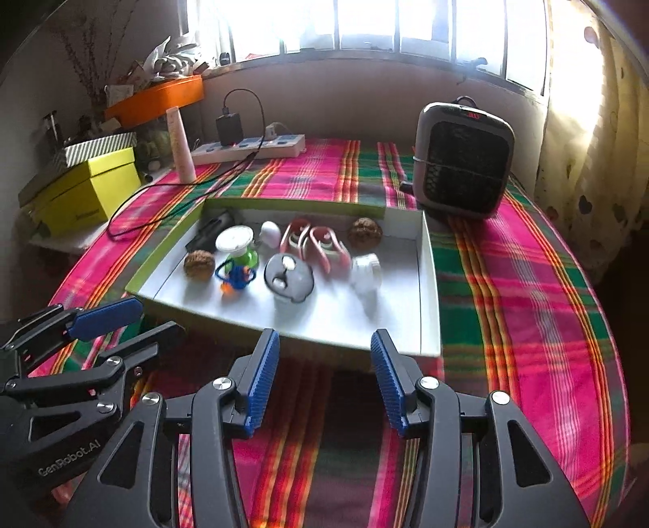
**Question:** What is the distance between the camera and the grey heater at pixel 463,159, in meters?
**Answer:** 0.220 meters

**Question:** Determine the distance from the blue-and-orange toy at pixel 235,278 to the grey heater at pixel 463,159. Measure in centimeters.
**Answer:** 25.9 centimeters

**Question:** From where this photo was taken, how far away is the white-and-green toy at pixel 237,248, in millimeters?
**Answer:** 197 millimeters

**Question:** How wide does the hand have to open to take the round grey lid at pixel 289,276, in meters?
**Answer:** 0.042 meters

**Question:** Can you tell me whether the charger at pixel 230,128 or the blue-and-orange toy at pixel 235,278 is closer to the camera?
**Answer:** The blue-and-orange toy

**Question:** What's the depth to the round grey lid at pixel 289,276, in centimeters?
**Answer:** 19.2 centimeters

